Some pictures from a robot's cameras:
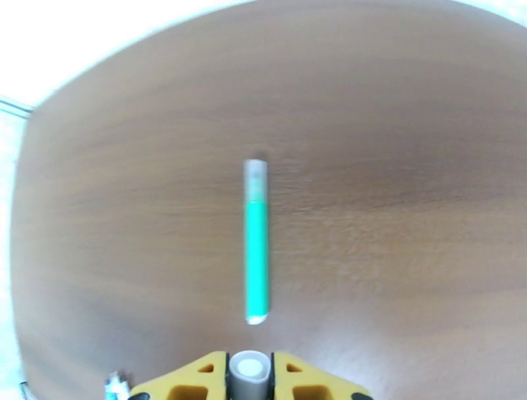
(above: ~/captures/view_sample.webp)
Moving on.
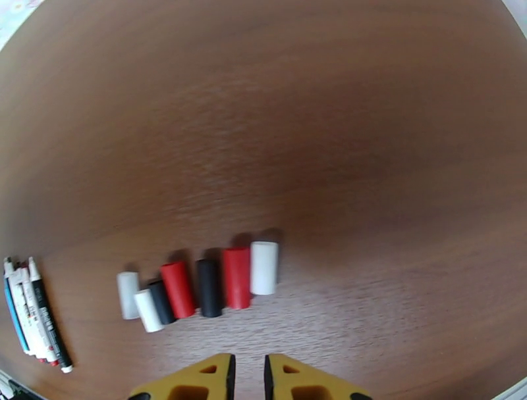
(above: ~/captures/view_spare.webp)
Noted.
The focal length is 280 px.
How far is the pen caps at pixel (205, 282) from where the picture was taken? 18 centimetres
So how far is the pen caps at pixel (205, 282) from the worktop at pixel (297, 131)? 11 centimetres
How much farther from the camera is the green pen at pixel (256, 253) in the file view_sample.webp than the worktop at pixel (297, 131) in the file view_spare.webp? 5 centimetres
